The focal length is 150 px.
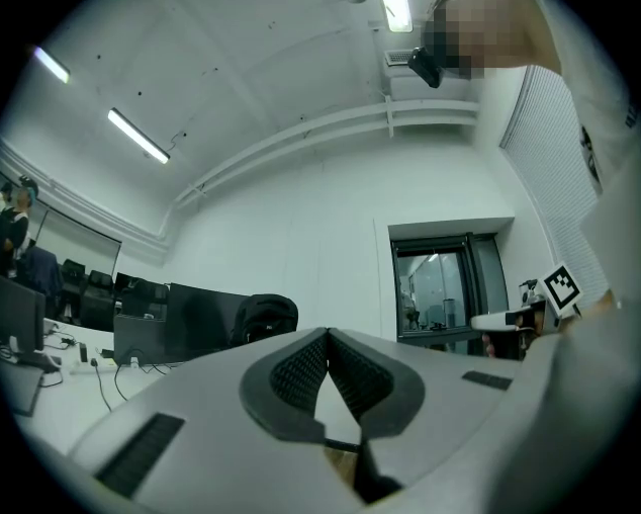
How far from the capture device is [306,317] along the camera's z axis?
113.1 centimetres

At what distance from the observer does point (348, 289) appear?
1090 millimetres

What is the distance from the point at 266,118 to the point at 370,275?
90.26 inches

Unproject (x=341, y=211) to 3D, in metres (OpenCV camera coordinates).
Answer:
(0.185, -0.403, 1.324)

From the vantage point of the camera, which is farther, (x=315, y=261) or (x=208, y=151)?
(x=208, y=151)

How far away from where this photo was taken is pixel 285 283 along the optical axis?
128.8 centimetres

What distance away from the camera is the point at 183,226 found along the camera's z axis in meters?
2.659

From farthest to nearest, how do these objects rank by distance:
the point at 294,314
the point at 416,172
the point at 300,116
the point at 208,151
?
1. the point at 208,151
2. the point at 300,116
3. the point at 416,172
4. the point at 294,314

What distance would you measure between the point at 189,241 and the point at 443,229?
3619mm

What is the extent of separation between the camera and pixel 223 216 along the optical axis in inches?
80.36

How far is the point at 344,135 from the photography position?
1.310 meters

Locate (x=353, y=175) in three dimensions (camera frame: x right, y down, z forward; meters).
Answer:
(0.331, -0.826, 1.415)

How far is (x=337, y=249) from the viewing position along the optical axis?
4.008 ft

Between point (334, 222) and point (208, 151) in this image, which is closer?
point (334, 222)

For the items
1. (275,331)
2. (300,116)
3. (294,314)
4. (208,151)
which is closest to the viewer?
(275,331)

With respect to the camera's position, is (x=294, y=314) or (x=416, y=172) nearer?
(x=294, y=314)

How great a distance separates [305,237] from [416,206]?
0.977 m

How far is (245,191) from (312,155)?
3.653ft

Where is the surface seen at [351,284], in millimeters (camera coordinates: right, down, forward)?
(225, 204, 1093)

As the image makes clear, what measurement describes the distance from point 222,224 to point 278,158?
128.0cm

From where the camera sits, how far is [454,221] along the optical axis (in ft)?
3.102

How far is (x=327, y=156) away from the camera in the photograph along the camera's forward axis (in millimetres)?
1656

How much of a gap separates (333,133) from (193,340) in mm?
1995
